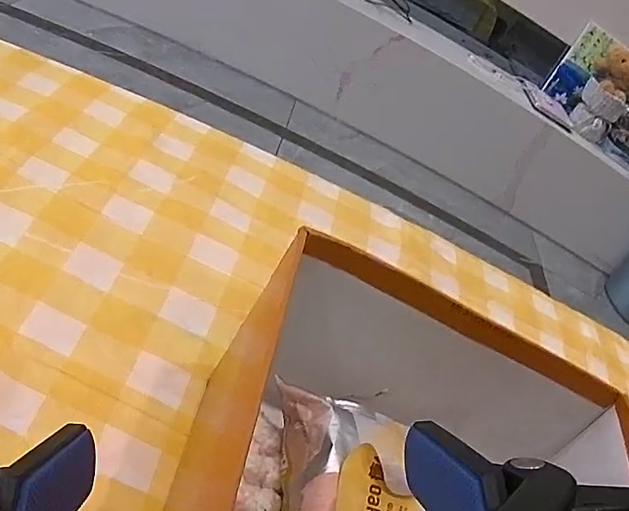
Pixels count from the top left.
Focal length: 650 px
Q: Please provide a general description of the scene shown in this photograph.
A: An open cardboard box containing some packaged items rests on a surface covered with a yellow and white checked cloth, with the two dark gripper fingers visible at the bottom of the view. Beyond the surface are a grey tiled floor and a long, low white unit with marble-like veining. Several objects, including what appears to be a brown teddy bear, are at the upper right.
Q: Tell me the distance from the camera to point (353, 158). Answer in feet. Roughly is fine. Number only.
A: 5
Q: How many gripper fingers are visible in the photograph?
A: Two gripper fingers.
Q: More than 12 ft between the camera and point (264, 3)? (yes/no)
A: no
